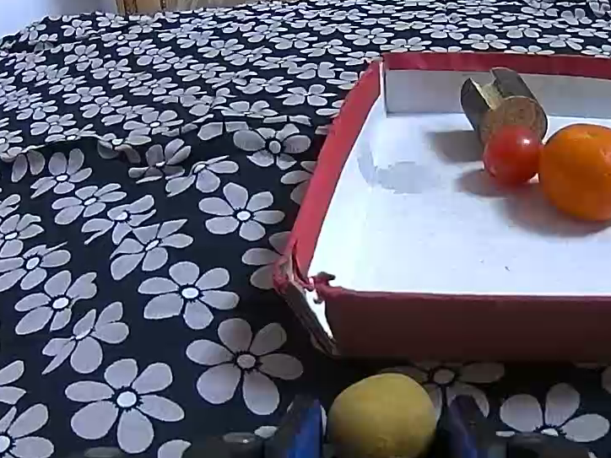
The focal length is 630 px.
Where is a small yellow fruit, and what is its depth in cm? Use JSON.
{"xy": [382, 422], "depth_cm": 14.5}
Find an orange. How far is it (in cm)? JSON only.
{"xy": [588, 167], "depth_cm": 23.6}
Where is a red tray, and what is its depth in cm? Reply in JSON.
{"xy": [410, 255], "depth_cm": 23.6}
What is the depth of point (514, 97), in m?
0.277
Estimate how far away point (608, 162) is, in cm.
23.6
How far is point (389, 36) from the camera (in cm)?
49.2
